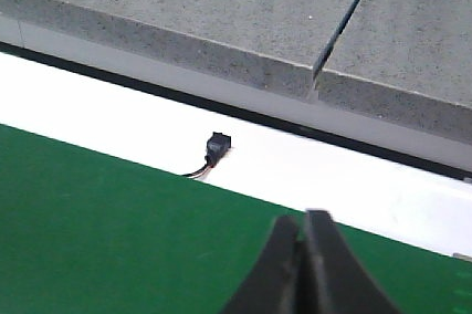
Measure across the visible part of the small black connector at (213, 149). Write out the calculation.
True size ≈ 3.6 cm
Edges: (205, 160), (226, 134)
Size in the image = √((226 − 205)² + (160 − 134)²) = 33 px
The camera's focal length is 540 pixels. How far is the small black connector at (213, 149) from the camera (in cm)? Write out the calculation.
Depth = focal length × true size ÷ size in the image = 540 × 3.6 ÷ 33 = 58.9 cm
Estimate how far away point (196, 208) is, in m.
0.404
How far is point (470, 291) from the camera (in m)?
0.374
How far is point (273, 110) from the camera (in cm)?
60.3
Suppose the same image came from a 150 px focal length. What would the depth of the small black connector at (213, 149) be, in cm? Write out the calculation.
Depth = focal length × true size ÷ size in the image = 150 × 3.6 ÷ 33 = 16.4 cm
